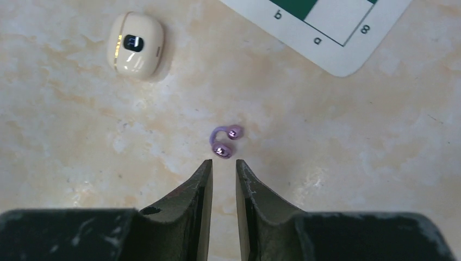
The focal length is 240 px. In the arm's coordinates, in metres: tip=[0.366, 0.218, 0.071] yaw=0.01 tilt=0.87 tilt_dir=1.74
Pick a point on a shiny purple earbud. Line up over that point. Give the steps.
Shiny purple earbud: at (221, 149)
Spot straight below the gripper: (237, 154)
Gap right in the image ≈ -0.013 m
Gap up in the image ≈ 0.004 m
Image right, in the arm's axes = (cos(yaw), sin(yaw)) = (cos(0.01), sin(0.01)) = (1.000, 0.010)
Image up, in the arm's axes = (-sin(yaw), cos(yaw)) = (-0.010, 1.000)
Move = gap right × image right + gap up × image up = -0.013 × (1.000, 0.010) + 0.004 × (-0.010, 1.000) = (-0.013, 0.004) m
Goal = tip + move = (0.366, 0.218) + (-0.013, 0.004) = (0.353, 0.222) m
Distance to move = √((-0.013)² + 0.004²) = 0.014 m
Lined up before the move (within 0.02 m)? 0.014 < 0.02, so yes
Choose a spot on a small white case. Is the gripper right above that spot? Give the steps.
Small white case: at (135, 43)
Spot straight below the gripper: (237, 154)
Gap right in the image ≈ -0.081 m
Gap up in the image ≈ 0.092 m
Image right, in the arm's axes = (cos(yaw), sin(yaw)) = (cos(0.01), sin(0.01)) = (1.000, 0.010)
Image up, in the arm's axes = (-sin(yaw), cos(yaw)) = (-0.010, 1.000)
Move = gap right × image right + gap up × image up = -0.081 × (1.000, 0.010) + 0.092 × (-0.010, 1.000) = (-0.082, 0.091) m
Goal = tip + move = (0.366, 0.218) + (-0.082, 0.091) = (0.284, 0.309) m
Distance to move = √((-0.082)² + 0.091²) = 0.122 m
Lined up (within 0.02 m)? 0.122 ≥ 0.02, so no
